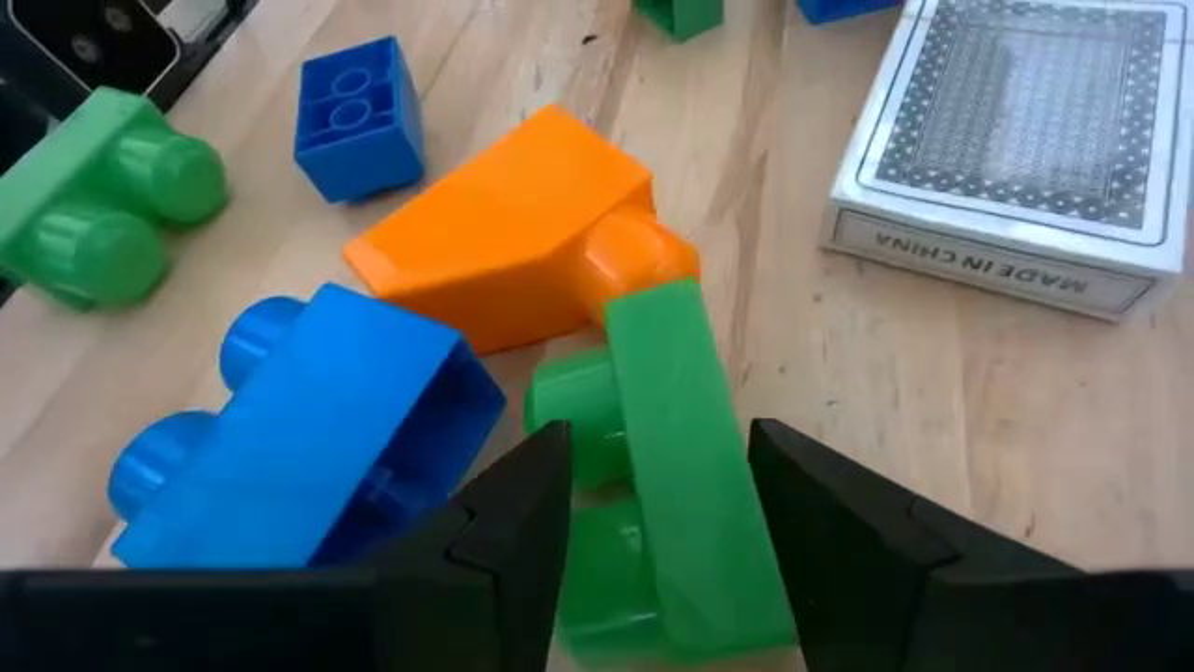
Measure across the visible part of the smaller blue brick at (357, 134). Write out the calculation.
Physical size ≈ 4.3 cm
Edge pixels: (334, 52), (375, 194)
Size in the image = √((375 − 334)² + (194 − 52)²) = 148 px
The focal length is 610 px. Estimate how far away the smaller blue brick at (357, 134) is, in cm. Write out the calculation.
Distance = focal length × physical size ÷ size in the image = 610 × 4.3 ÷ 148 = 17.7 cm
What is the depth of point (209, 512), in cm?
9.7
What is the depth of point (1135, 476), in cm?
10.9
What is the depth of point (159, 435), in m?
0.109
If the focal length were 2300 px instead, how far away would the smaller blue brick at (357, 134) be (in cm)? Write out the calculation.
Distance = focal length × physical size ÷ size in the image = 2300 × 4.3 ÷ 148 = 66.8 cm
